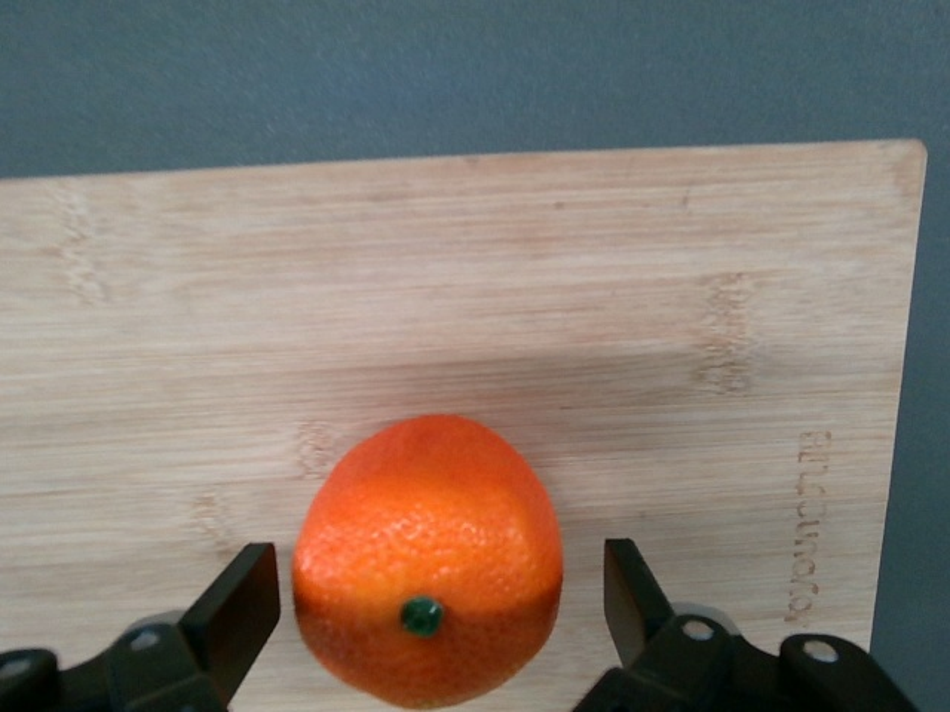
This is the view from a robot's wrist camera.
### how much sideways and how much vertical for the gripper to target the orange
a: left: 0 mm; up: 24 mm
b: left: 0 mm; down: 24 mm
a: left: 0 mm; up: 24 mm

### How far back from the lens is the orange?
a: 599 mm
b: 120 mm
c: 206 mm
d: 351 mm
b: 120 mm

